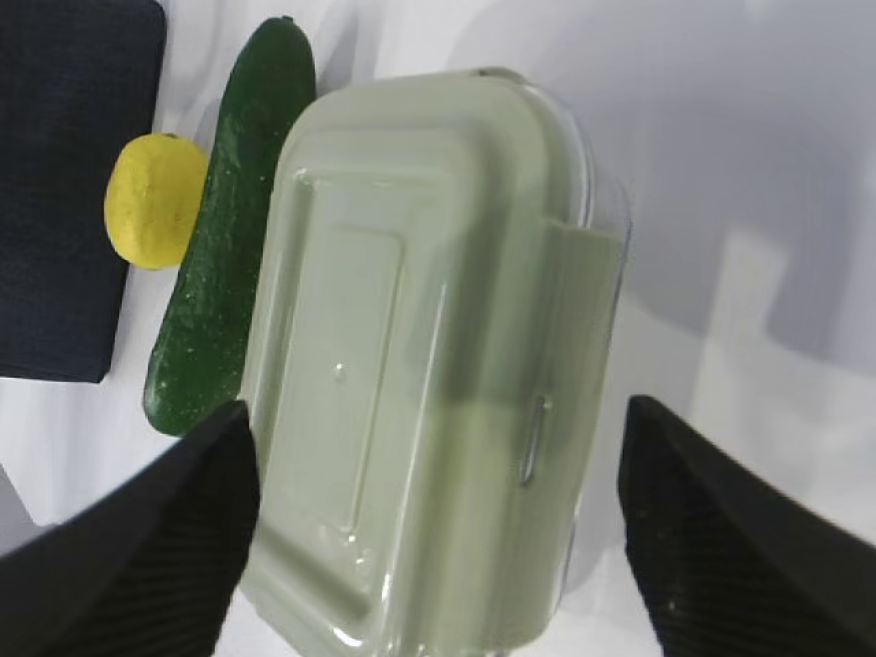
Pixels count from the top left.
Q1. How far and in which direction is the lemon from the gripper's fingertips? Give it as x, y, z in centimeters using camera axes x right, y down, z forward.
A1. (-13.9, -8.4, 21.2)

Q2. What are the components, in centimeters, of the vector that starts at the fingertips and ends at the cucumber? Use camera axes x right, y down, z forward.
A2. (-9.7, -0.6, 15.3)

